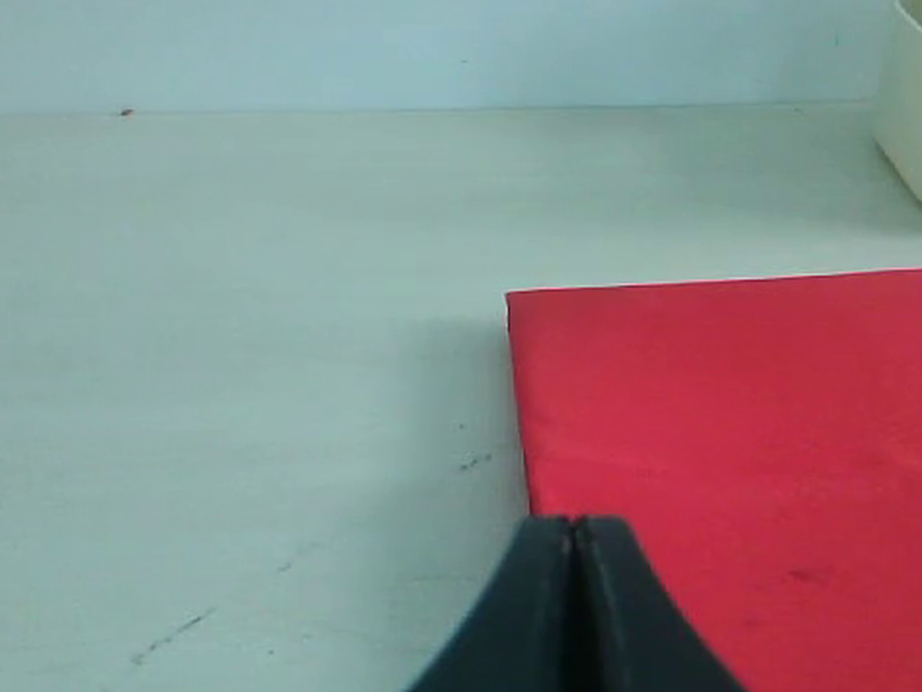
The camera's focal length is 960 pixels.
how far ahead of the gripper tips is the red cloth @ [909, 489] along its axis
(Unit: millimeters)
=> Approx. 201 mm.
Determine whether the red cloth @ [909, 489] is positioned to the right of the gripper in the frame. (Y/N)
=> Y.
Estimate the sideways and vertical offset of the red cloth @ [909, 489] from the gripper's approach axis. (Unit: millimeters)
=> Right: 119 mm / down: 102 mm.
